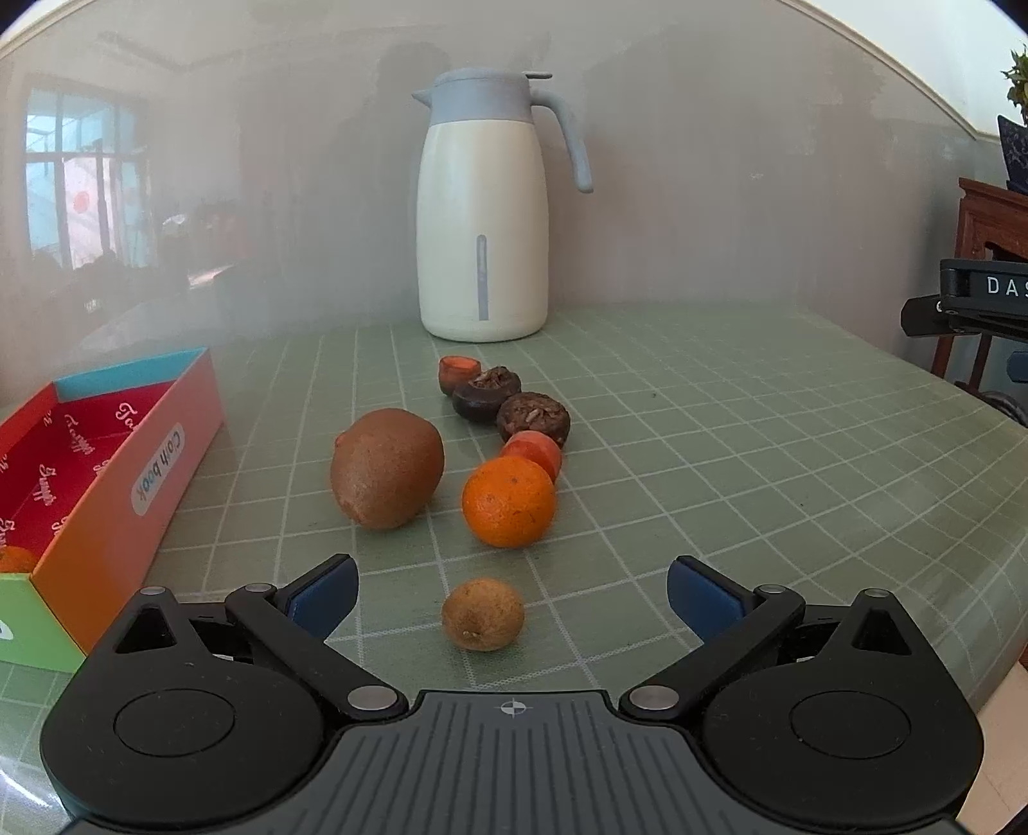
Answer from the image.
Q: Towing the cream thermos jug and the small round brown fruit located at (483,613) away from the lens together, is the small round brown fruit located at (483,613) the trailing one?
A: Yes.
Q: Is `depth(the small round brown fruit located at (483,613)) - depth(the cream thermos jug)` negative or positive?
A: Negative.
